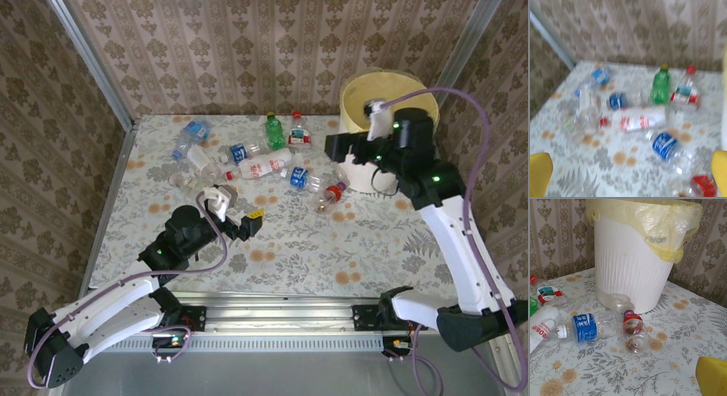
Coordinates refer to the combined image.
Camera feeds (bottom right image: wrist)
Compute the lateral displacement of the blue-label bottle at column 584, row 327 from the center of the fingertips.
Left: 5.1 centimeters
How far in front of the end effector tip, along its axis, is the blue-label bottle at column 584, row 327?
Approximately 25.7 centimeters
